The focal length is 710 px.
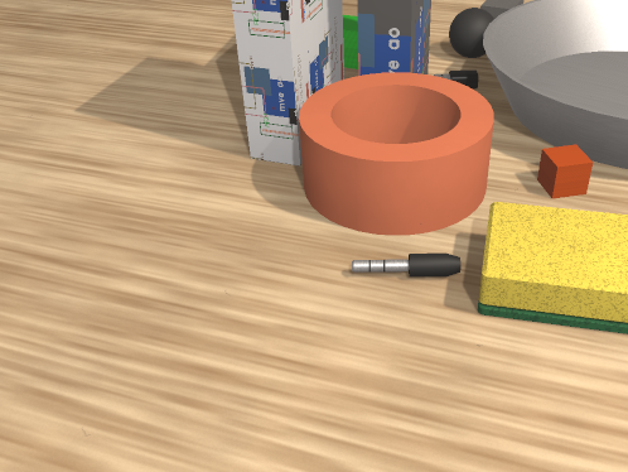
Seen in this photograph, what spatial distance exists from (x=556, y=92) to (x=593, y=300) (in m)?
0.253

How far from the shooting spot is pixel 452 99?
43.0 cm

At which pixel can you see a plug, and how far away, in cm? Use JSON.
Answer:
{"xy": [414, 265], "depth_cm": 36.4}

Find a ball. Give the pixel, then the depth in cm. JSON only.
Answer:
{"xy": [469, 32], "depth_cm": 57.1}

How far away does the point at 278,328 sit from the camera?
13.64 inches

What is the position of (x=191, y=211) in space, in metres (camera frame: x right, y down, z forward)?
(-0.074, -0.015, 0.433)

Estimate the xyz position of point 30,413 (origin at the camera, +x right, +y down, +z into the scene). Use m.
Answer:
(-0.123, 0.077, 0.313)

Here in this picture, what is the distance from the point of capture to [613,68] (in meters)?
0.558

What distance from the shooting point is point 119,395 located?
0.318m

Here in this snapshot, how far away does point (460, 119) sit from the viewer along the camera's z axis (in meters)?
0.409

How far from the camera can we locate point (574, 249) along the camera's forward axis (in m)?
0.340

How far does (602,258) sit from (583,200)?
0.096m

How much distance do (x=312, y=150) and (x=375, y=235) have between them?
59 mm

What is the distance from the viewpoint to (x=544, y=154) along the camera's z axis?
42.7 cm

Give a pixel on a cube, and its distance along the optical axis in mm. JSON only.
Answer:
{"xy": [564, 171], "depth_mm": 413}

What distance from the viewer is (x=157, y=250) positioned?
1.323 feet
